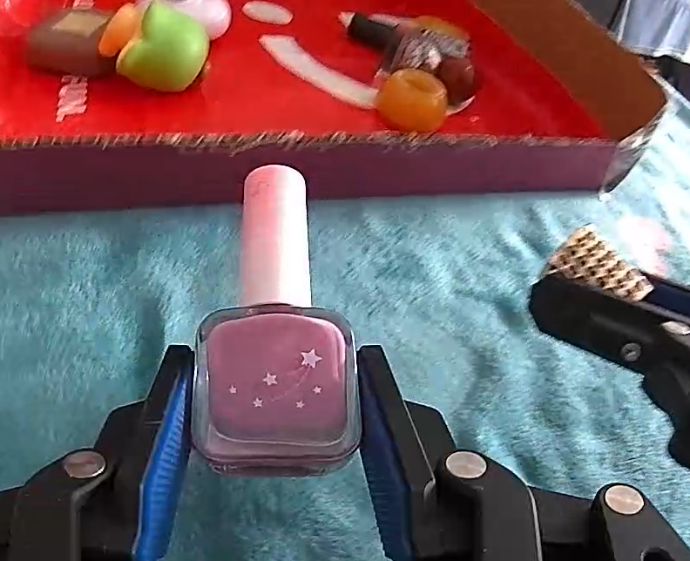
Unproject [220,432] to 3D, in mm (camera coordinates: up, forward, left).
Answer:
(-31, 102, 24)

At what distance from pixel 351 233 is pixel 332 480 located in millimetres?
97

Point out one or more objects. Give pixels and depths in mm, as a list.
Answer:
- shallow cardboard box (225, 179): 178 mm
- pink nail polish bottle (274, 393): 107 mm
- brown block (72, 43): 210 mm
- green toy (165, 49): 205 mm

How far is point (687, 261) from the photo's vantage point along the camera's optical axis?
261mm

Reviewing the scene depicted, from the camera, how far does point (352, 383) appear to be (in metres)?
0.112

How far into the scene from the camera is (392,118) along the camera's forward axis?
255 millimetres

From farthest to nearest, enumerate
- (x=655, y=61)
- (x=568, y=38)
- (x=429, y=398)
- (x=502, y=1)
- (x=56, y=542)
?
(x=655, y=61)
(x=502, y=1)
(x=568, y=38)
(x=429, y=398)
(x=56, y=542)

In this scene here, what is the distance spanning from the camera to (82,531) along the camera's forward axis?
0.065 meters

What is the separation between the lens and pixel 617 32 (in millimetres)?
1074

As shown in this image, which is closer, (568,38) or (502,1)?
(568,38)

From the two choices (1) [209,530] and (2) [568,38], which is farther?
(2) [568,38]

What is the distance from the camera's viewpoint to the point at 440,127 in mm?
269

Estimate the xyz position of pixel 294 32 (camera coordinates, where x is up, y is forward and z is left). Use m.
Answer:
(0.149, 0.300, 0.028)

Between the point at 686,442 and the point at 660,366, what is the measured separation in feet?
0.082

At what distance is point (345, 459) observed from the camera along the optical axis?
4.17 inches

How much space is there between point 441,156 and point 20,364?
0.161 meters

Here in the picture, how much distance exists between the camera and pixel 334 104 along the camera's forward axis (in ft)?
0.841

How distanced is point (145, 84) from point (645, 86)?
25.1 cm
